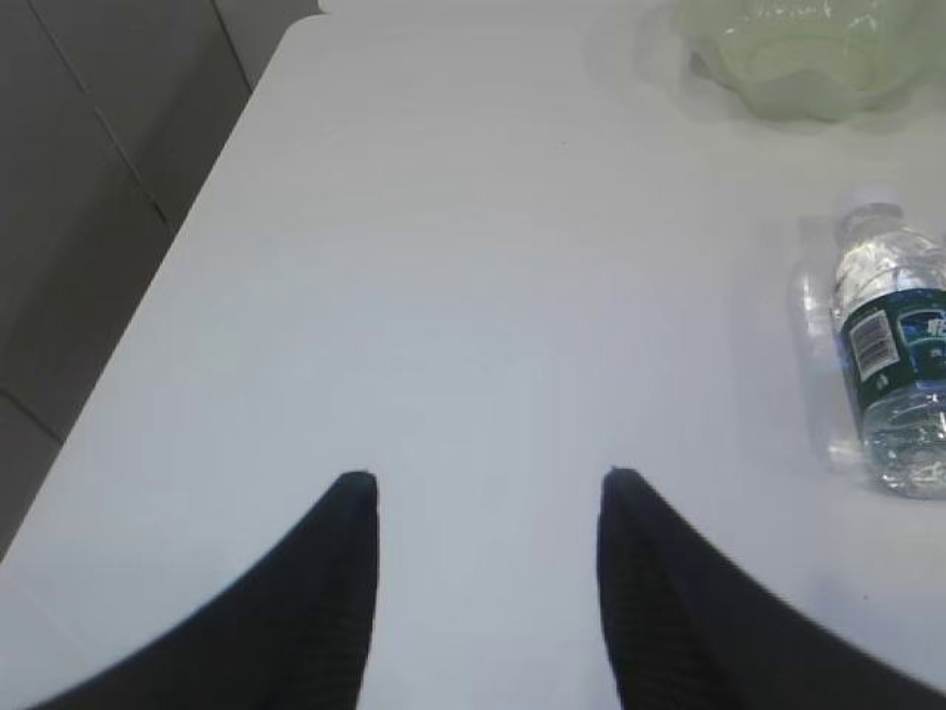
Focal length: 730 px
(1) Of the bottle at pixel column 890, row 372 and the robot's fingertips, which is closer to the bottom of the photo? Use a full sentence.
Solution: The robot's fingertips are nearer the bottom of the photo than the bottle at pixel column 890, row 372.
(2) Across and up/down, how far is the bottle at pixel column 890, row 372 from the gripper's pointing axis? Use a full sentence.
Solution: To center the bottle at pixel column 890, row 372 on the tool axis, the gripper moves 18.6 cm right and 6.5 cm down.
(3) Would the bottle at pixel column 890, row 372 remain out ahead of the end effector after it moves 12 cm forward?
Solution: yep
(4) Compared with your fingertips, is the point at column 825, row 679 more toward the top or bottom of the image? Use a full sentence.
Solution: The point at column 825, row 679 is nearer the bottom of the image than the fingertips.
